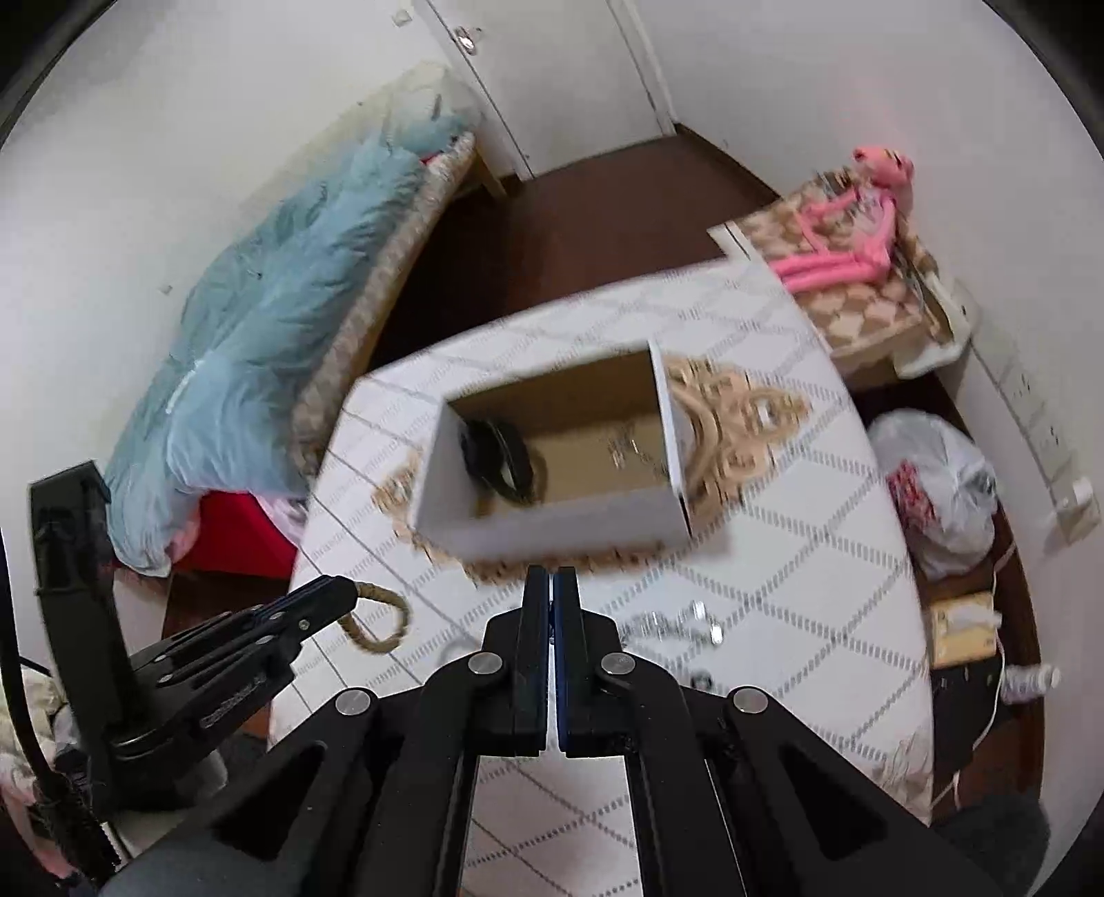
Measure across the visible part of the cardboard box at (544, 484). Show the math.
True span ≈ 13.5 cm
Endpoints: (531, 375), (553, 555)
Span in pixels = √((553 − 531)² + (555 − 375)²) = 181 px
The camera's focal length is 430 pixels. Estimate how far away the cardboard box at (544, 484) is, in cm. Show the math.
Depth = focal length × true span ÷ span in pixels = 430 × 13.5 ÷ 181 = 32.1 cm
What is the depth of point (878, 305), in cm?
52.7
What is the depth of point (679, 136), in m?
1.739
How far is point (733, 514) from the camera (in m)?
0.268
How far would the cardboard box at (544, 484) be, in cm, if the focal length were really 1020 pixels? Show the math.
Depth = focal length × true span ÷ span in pixels = 1020 × 13.5 ÷ 181 = 76.1 cm
